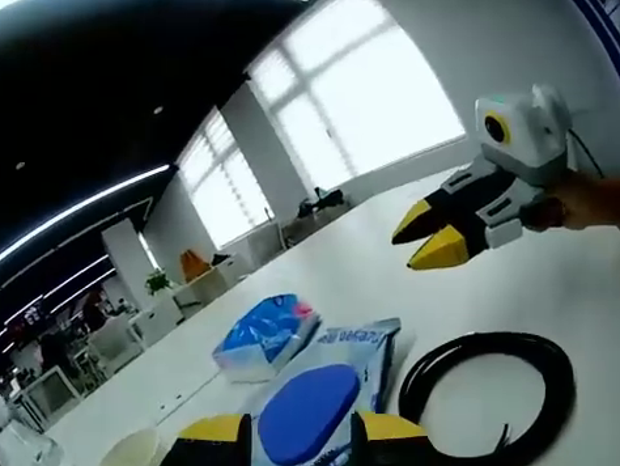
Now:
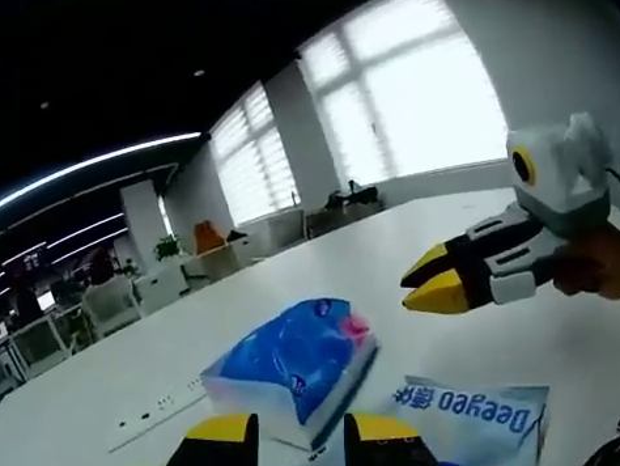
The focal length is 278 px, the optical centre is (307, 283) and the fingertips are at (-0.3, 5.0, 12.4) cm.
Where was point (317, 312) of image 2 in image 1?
[275, 302]
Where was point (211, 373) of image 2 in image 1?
[220, 350]
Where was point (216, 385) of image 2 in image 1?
[223, 357]
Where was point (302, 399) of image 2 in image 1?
[268, 349]
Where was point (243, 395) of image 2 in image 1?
[238, 358]
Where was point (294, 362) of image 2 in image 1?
[264, 332]
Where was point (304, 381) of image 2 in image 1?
[268, 340]
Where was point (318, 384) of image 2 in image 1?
[277, 341]
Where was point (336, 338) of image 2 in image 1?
[291, 317]
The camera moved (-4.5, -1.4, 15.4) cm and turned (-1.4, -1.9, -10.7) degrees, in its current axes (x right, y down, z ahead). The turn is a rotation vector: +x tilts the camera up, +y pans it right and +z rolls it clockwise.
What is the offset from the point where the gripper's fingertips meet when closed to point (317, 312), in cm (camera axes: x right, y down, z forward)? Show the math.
Same point in image 1: (275, 302)
Lens distortion: small
Without the rotation = (275, 302) rotated by (1.4, 1.9, 10.7) degrees = (282, 290)
Disparity in x = 282 - 317 = -35 px
Pixels from centre = 282 - 307 = -25 px
Depth = (focal length * move right - pixels from centre * move ahead) / disparity = (278 * (-4.5) - (-25) * 15.4) / (-35) = (-1251 - (-385)) / (-35) = -866 / (-35) = 24.7 cm
Right of the camera = (x - centre x) * depth / focal length = (317 - 307) * 24.7 / 278 = 0.9 cm
Down from the camera = (y - centre y) * depth / focal length = (312 - 283) * 24.7 / 278 = 2.6 cm
From the fingertips = (right, down, depth) - fingertips = (0.9, 2.6, 24.7) - (-0.3, 5.0, 12.4) = (1.2, -2.4, 12.3) cm
Is that point where the fingertips would close? no
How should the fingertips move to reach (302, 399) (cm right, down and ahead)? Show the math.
Same point in image 1: (268, 349)
Lens distortion: small
Without the rotation = (268, 349) rotated by (1.4, 1.9, 10.7) degrees = (267, 334)
Disparity in y = 334 - 399 = -65 px
Pixels from centre = 334 - 283 = 51 px
Depth = (focal length * move down - pixels from centre * move ahead) / disparity = (278 * (-1.4) - 51 * 15.4) / (-65) = (-389.2 - 785.4) / (-65) = -1174.6 / (-65) = 18.1 cm
Right of the camera ≈ -0.4 cm
Down from the camera ≈ 8.0 cm
From the fingertips = (right, down, depth) - fingertips = (-0.4, 8.0, 18.1) - (-0.3, 5.0, 12.4) = (-0.1, 3.0, 5.7) cm
Is that point where the fingertips would close? no
